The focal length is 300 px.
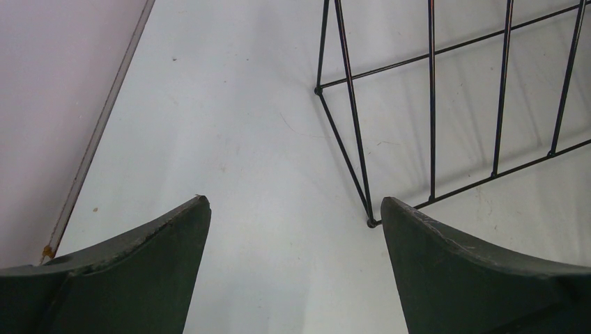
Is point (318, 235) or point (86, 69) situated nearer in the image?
point (318, 235)

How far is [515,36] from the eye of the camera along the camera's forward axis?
0.454 meters

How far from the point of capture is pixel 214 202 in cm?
37.3

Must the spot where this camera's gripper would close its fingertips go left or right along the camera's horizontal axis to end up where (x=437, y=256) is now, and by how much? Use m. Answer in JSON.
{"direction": "right", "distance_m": 0.044}

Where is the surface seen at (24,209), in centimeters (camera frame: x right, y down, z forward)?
(-32.2, 5.0, 34.9)

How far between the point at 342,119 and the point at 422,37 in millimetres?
188

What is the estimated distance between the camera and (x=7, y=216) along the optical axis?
332 mm

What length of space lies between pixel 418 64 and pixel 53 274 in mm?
474

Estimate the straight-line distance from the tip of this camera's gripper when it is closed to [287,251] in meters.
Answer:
0.224

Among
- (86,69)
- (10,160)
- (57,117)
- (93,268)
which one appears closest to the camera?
(93,268)

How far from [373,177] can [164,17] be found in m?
0.393

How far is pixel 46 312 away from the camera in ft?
0.179

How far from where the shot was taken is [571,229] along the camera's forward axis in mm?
369

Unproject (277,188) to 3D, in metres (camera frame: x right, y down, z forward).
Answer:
(-0.025, 0.027, 0.379)

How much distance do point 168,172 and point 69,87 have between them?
16.8 centimetres

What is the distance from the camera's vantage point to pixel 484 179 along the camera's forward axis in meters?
0.387

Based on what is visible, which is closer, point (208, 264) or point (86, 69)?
point (208, 264)

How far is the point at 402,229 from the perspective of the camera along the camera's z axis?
119 millimetres

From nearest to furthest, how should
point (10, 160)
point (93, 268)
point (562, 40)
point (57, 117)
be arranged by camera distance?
point (93, 268), point (10, 160), point (57, 117), point (562, 40)

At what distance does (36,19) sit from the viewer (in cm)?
32.7

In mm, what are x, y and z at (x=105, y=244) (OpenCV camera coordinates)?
(-57, 23, 89)

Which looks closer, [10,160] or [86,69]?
[10,160]

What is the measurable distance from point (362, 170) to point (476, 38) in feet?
0.952

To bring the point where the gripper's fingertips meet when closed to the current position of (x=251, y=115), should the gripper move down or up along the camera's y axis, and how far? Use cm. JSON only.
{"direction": "up", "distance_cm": 8.9}

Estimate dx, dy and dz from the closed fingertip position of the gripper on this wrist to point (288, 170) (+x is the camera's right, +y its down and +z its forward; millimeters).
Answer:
(-10, -14, 237)

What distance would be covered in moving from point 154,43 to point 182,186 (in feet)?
0.745

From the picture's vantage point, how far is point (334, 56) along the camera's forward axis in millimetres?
438
